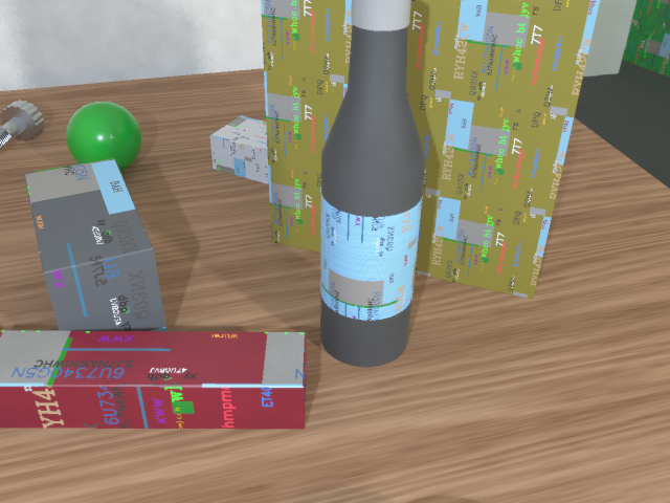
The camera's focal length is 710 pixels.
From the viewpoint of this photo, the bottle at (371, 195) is thirty-nine centimetres away.
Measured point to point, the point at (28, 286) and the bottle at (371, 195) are twenty-nine centimetres apart.
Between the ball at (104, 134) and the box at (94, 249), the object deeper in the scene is the ball.
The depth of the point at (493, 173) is forty-eight centimetres.
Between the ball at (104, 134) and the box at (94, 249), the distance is twenty-three centimetres.
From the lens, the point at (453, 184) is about forty-nine centimetres away.
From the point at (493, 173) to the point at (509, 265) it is seven centimetres.
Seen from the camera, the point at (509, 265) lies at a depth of fifty-one centimetres.
